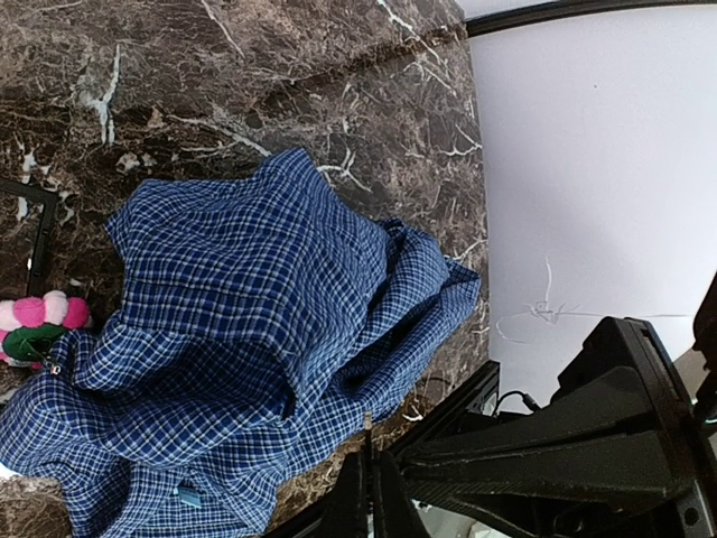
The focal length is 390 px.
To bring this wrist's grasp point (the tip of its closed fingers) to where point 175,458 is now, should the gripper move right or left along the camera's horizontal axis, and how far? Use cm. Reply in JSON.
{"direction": "left", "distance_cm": 7.8}

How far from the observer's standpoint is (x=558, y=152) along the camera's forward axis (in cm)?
63.2

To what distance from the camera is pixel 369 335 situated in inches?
10.35

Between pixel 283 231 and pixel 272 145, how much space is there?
16.5cm

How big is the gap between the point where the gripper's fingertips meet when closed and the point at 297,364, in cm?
4.6

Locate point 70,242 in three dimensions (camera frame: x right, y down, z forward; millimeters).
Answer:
(-168, -14, 185)

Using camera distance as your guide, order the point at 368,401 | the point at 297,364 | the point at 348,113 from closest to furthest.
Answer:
1. the point at 297,364
2. the point at 368,401
3. the point at 348,113

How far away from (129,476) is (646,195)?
797mm

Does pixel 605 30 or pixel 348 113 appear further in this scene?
pixel 605 30

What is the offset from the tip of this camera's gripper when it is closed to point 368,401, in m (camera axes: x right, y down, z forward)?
(0.007, 0.035, 0.150)

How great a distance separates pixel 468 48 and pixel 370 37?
0.419m

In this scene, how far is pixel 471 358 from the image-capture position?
64.2 centimetres

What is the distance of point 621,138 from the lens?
0.553 meters

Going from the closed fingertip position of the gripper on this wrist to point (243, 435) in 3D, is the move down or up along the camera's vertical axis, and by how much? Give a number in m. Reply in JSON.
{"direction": "down", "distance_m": 0.024}

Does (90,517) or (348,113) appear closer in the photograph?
(90,517)

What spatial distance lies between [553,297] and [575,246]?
4.28 inches

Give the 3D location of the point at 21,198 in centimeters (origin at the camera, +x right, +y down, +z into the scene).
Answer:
(-18.7, -3.8, 15.8)

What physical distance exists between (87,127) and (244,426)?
0.197 meters

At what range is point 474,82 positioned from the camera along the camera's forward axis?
0.706 m

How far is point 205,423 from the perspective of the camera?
0.141m

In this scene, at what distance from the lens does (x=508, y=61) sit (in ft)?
2.158

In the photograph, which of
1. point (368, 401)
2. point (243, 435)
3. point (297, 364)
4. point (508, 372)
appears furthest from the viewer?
point (508, 372)

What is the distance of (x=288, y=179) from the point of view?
0.700 ft

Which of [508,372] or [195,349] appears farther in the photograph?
[508,372]

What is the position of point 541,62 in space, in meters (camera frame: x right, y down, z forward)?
(0.368, -0.399, 0.617)

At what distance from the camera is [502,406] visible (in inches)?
29.24

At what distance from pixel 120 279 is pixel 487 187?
2.248 ft
